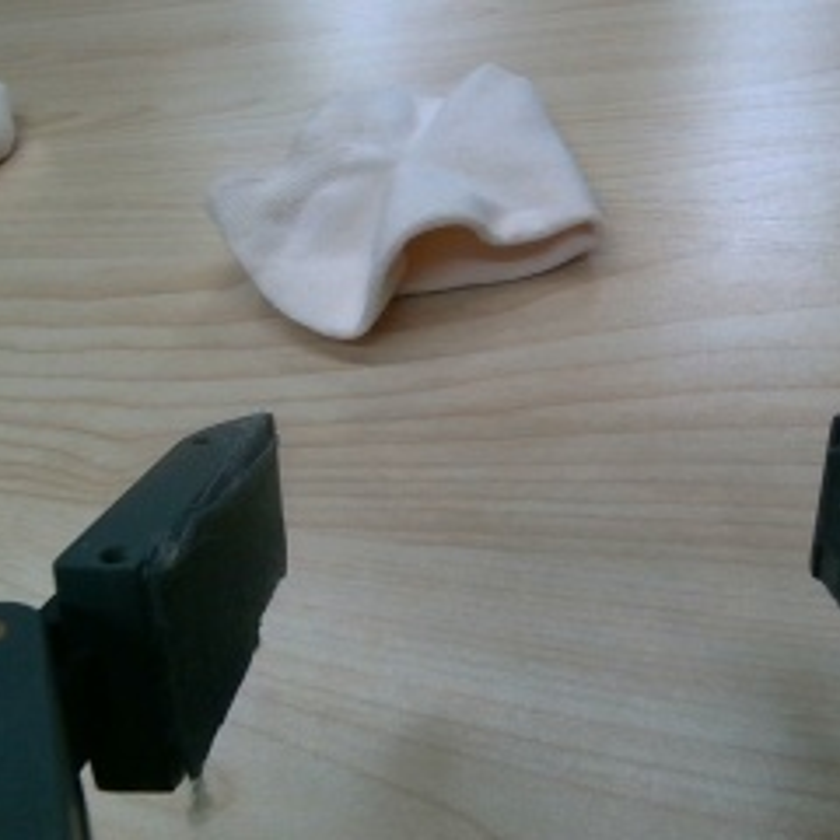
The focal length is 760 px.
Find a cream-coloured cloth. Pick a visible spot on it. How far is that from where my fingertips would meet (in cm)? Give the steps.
Where the fingertips would meet: pixel (548, 463), depth ≈ 11.2 cm
Cream-coloured cloth: pixel (425, 197), depth ≈ 17.9 cm
Forward = object depth - fingertip depth = 17.9 - 11.2 = 6.7 cm
Right of the fingertips ≈ -2.4 cm
Down from the fingertips ≈ -5.8 cm
Distance = sqrt(forward^2 + right^2 + down^2) = sqrt(6.7^2 + (-2.4)^2 + (-5.8)^2) = 9.2 cm
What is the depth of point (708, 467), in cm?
14.2
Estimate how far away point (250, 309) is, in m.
0.199
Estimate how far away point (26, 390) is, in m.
0.192
